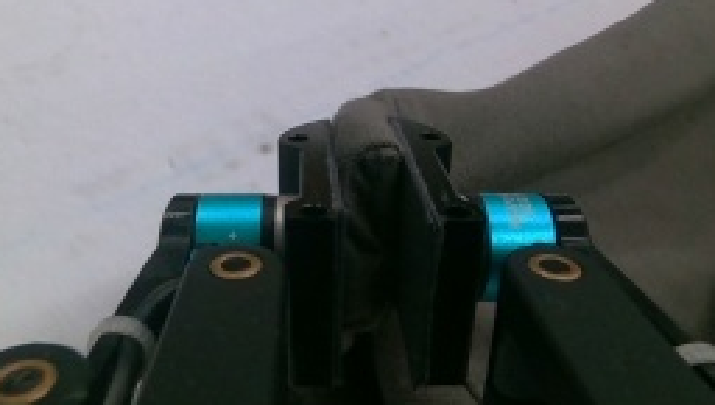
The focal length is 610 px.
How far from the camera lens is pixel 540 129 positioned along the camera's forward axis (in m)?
0.169

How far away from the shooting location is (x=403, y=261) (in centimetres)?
9.4

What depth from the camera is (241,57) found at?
213mm

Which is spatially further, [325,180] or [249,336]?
[325,180]

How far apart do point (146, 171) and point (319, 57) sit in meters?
0.083

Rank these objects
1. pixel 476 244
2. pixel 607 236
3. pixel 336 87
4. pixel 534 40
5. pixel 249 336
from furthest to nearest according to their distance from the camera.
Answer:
pixel 534 40, pixel 336 87, pixel 607 236, pixel 476 244, pixel 249 336

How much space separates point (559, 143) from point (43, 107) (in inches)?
5.99

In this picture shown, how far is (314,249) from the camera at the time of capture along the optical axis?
0.274 feet

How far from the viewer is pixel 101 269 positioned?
5.93 inches

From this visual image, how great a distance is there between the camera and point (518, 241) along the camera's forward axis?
0.283ft

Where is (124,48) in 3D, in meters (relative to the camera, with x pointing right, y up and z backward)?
(-0.081, 0.053, -0.201)

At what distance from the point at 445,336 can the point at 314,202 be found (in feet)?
0.085

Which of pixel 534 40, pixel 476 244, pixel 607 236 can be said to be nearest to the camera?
pixel 476 244

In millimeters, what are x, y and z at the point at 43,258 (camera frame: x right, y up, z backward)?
(-80, -14, -148)

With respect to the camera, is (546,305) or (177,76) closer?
(546,305)

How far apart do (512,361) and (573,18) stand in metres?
0.250

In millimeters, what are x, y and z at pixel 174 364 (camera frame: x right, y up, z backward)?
(-17, -15, -57)

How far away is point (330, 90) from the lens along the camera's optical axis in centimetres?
21.3

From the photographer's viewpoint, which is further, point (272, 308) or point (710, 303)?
point (710, 303)

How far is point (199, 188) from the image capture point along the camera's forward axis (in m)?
0.173

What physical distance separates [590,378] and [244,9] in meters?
0.205

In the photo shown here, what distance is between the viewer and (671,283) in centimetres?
18.5
